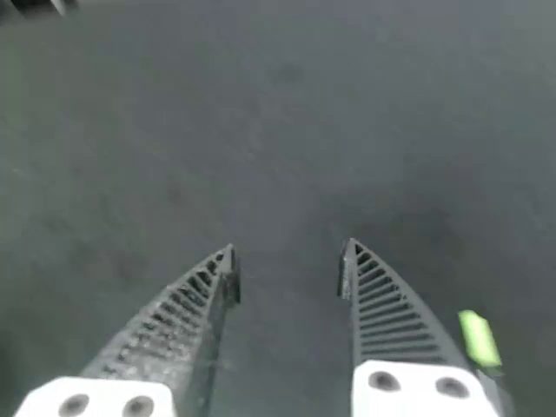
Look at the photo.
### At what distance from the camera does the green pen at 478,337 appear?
22.3 centimeters

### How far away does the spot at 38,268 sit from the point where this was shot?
23.7 centimeters

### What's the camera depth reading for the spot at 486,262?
24.5 centimeters

